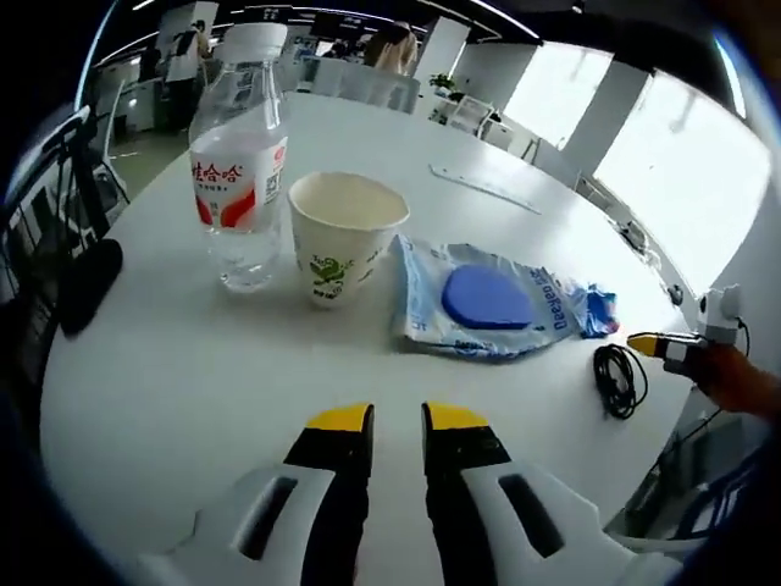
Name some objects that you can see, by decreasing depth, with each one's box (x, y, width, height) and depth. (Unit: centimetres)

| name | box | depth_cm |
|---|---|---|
| green potted plant | [430, 73, 26, 25] | 263.2 |
| white ruler | [430, 165, 112, 50] | 47.4 |
| blue wet wipes pack | [393, 236, 222, 124] | 23.3 |
| white paper cup | [288, 173, 122, 135] | 18.2 |
| clear plastic water bottle | [189, 23, 99, 269] | 8.8 |

